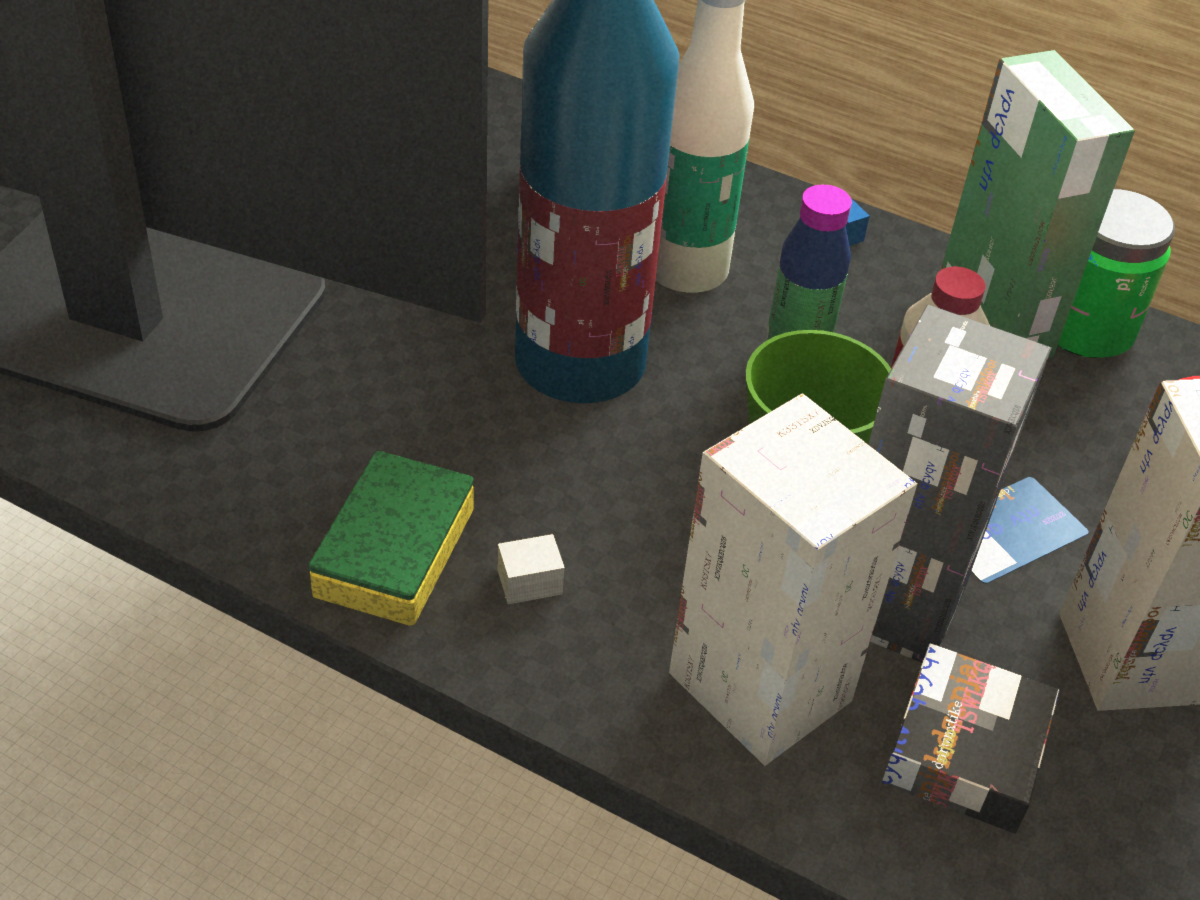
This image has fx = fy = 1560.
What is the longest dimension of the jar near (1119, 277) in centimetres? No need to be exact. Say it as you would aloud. Eleven centimetres
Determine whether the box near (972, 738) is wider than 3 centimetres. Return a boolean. True
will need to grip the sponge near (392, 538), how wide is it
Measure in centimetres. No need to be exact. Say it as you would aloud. Seven centimetres
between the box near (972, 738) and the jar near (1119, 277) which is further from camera The jar
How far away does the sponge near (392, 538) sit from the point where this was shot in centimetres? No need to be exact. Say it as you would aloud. Eighty-nine centimetres
